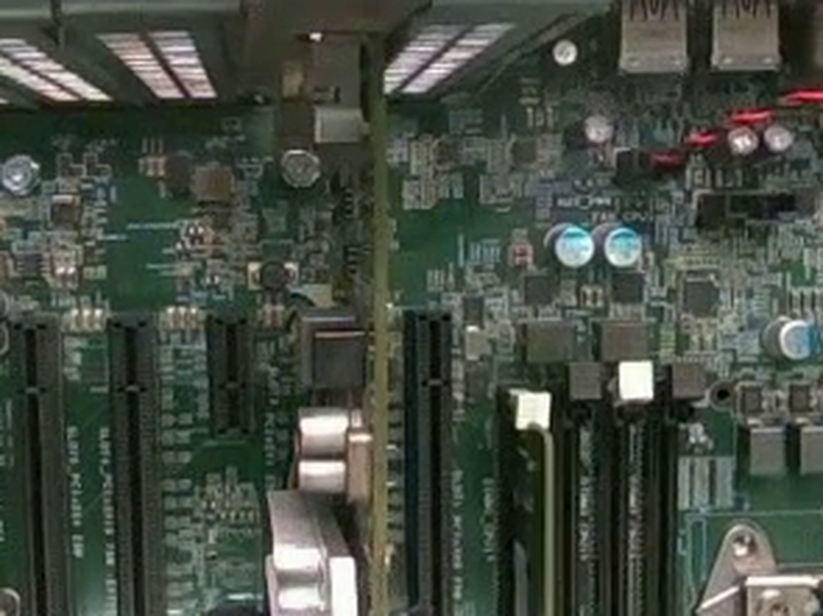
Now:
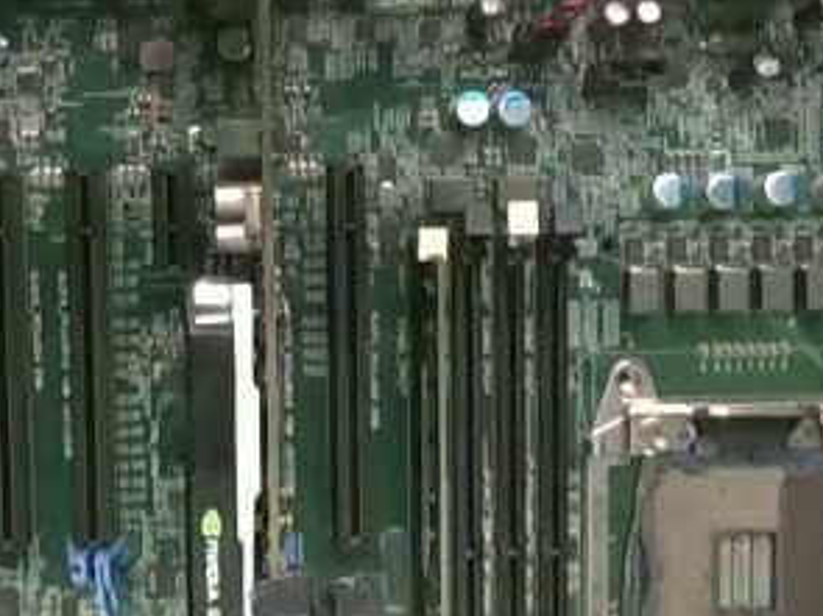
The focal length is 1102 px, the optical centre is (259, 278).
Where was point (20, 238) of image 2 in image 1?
[57, 391]
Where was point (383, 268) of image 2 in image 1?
[468, 422]
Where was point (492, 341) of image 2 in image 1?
[591, 504]
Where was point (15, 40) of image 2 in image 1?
[48, 164]
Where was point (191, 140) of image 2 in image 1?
[250, 279]
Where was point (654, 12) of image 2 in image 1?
[784, 140]
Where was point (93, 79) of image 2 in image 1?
[138, 209]
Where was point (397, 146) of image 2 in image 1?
[484, 284]
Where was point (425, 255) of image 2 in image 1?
[525, 422]
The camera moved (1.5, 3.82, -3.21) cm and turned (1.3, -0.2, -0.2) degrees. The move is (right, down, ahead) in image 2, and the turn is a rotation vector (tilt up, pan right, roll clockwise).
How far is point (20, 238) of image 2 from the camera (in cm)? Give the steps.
In image 1: (57, 391)
Lens distortion: small
Corrected for the turn = (57, 391) rotated by (-1.3, 0.2, 0.2) degrees = (60, 416)
Disparity in y = 416 - 238 = 178 px
Pixels from centre = 416 - 278 = 138 px
Depth = (focal length × move down - pixels from centre × move ahead) / disparity = (1102 × 3.82 - 138 × (-3.21)) / 178 = (4209.64 - (-442.98)) / 178 = 4652.62 / 178 = 26.1 cm
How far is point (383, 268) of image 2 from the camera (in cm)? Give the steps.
In image 1: (468, 422)
Lens distortion: small
Corrected for the turn = (468, 422) rotated by (-1.3, 0.2, 0.2) degrees = (472, 448)
Disparity in y = 448 - 268 = 180 px
Pixels from centre = 448 - 278 = 170 px
Depth = (focal length × move down - pixels from centre × move ahead) / disparity = (1102 × 3.82 - 170 × (-3.21)) / 180 = (4209.64 - (-545.7)) / 180 = 4755.34 / 180 = 26.4 cm
